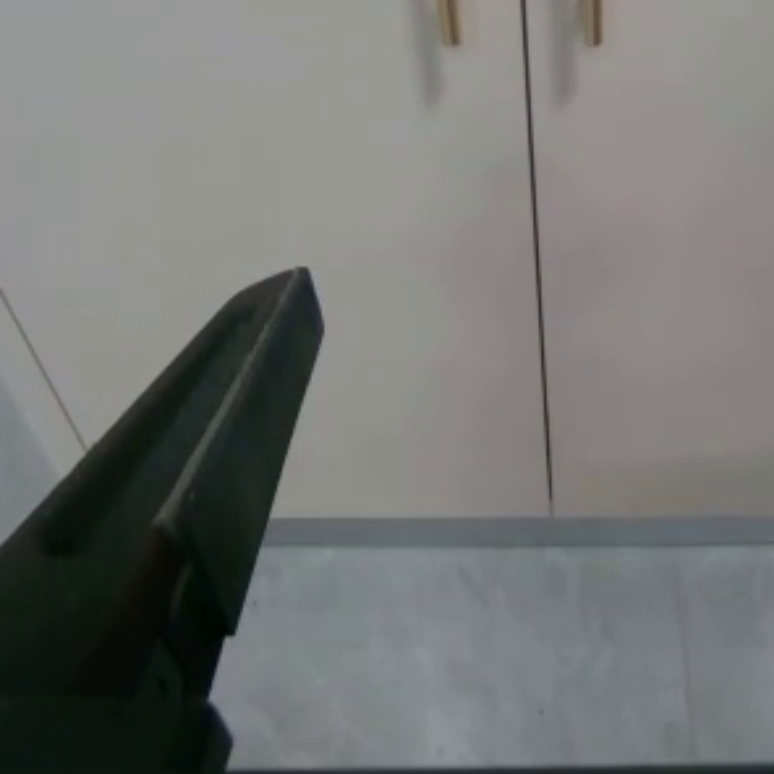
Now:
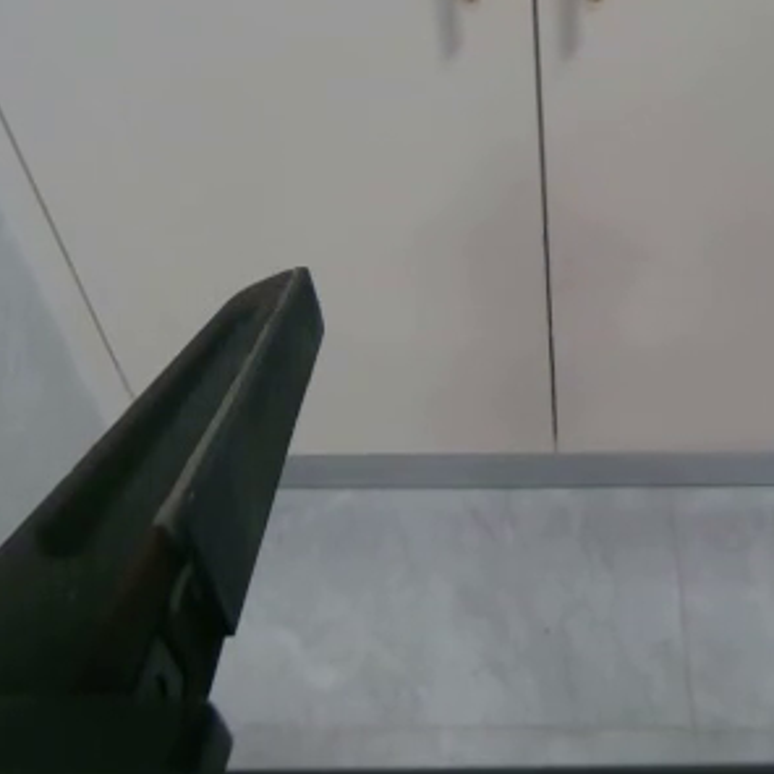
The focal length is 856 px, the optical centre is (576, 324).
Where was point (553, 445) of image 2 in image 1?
[547, 507]
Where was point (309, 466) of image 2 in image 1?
[288, 527]
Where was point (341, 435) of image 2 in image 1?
[322, 496]
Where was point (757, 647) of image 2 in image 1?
[768, 730]
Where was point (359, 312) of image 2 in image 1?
[335, 373]
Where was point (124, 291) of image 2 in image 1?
[77, 351]
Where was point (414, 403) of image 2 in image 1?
[397, 467]
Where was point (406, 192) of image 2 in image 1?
[385, 247]
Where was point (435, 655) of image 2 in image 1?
[420, 738]
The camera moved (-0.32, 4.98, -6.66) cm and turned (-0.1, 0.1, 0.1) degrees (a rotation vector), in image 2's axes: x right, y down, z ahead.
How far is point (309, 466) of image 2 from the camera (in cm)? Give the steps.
Match in image 1: (288, 527)
Lens distortion: small
Without the rotation = (288, 527) rotated by (0.1, -0.1, -0.1) degrees = (287, 526)
Parallax in y = 526 - 466 = 60 px
Pixels from centre = 526 - 324 = 202 px
Depth = (focal length * move down - pixels from centre * move ahead) / parallax = (856 * 4.98 - 202 * (-6.66)) / 60 = (4262.88 - (-1345.32)) / 60 = 5608.2 / 60 = 93.5 cm
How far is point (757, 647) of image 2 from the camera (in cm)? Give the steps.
Match in image 1: (768, 730)
Lens distortion: small
Without the rotation = (768, 730) rotated by (0.1, -0.1, -0.1) degrees = (767, 728)
Parallax in y = 728 - 647 = 81 px
Pixels from centre = 728 - 324 = 404 px
Depth = (focal length * move down - pixels from centre * move ahead) / parallax = (856 * 4.98 - 404 * (-6.66)) / 81 = (4262.88 - (-2690.64)) / 81 = 6953.52 / 81 = 85.8 cm
